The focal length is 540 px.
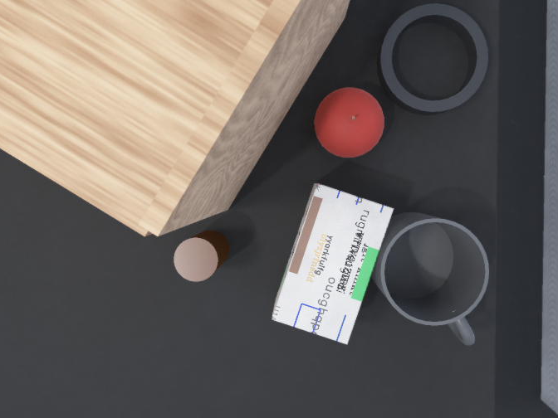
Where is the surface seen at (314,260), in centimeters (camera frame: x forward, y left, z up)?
(43.4, -2.9, -4.1)

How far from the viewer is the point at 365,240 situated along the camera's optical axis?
16.98 inches

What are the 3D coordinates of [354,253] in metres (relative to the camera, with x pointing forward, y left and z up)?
(0.432, -0.061, -0.036)

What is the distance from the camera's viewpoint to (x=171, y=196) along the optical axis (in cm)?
25.8

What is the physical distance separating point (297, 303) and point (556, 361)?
36.60 inches

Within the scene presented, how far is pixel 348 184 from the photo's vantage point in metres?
0.509

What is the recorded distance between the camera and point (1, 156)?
0.520m

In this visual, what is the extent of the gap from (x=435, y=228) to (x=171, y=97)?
0.326 metres

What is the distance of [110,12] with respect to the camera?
25.5 centimetres

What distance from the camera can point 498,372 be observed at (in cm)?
120.0

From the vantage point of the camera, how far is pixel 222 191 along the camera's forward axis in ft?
1.280

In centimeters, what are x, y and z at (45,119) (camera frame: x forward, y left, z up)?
(25.9, 11.2, 4.3)

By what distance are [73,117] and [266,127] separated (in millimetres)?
183

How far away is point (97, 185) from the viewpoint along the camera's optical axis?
259mm

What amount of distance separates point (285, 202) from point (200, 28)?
0.896 feet

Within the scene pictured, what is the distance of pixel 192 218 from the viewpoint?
0.330 metres

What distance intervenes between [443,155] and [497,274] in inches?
31.02

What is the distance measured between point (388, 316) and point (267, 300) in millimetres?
117
